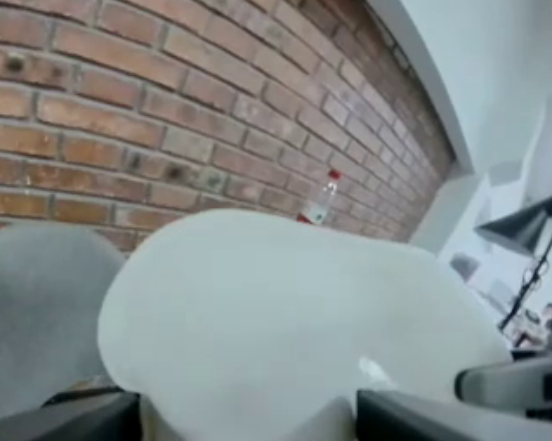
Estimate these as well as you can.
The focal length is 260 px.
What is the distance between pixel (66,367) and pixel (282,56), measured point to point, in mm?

733 mm

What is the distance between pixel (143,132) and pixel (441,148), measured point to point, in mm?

1400 mm

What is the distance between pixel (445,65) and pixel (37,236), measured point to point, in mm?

1079 mm

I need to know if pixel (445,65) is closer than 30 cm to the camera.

no

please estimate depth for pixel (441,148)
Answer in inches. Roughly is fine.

51 in

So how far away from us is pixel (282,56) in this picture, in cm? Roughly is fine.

57 cm

